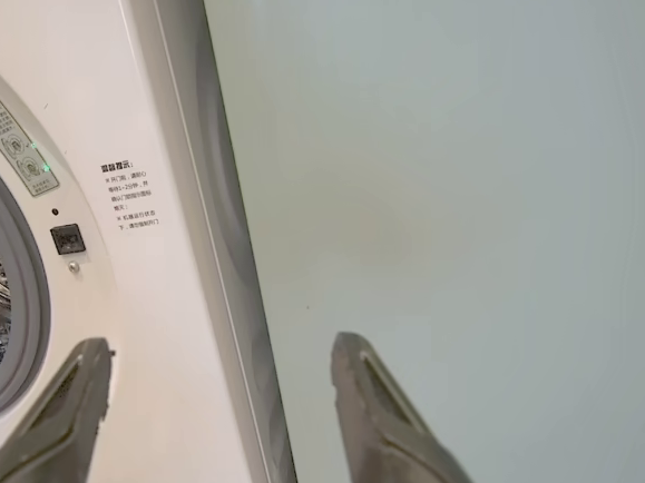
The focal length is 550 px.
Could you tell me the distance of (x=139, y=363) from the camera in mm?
404

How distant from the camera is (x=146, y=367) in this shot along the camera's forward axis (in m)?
0.406

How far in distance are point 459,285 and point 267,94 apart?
0.597ft

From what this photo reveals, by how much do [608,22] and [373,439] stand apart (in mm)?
328

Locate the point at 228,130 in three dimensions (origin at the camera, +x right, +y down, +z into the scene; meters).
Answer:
(-0.060, -0.071, 0.350)

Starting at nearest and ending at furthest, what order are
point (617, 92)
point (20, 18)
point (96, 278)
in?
point (20, 18) < point (617, 92) < point (96, 278)

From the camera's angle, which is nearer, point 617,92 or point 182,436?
point 617,92

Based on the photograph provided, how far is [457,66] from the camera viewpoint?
337 millimetres

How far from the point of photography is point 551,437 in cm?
44.9

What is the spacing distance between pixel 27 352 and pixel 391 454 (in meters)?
0.432

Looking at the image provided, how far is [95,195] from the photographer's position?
34.7cm

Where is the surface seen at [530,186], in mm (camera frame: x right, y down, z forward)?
(126, -33, 368)

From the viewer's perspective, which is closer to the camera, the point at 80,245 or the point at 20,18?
the point at 20,18

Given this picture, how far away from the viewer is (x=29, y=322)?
1.339 ft

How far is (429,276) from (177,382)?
0.668 ft

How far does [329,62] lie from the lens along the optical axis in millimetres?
330

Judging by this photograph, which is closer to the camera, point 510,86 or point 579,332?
point 510,86

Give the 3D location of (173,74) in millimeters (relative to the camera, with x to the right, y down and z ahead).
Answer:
(-91, -103, 328)

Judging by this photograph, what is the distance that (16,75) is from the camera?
31.5cm

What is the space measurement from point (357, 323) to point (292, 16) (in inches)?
8.24

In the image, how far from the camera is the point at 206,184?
36.1cm

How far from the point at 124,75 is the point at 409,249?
0.215 m

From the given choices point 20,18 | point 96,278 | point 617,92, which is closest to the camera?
point 20,18
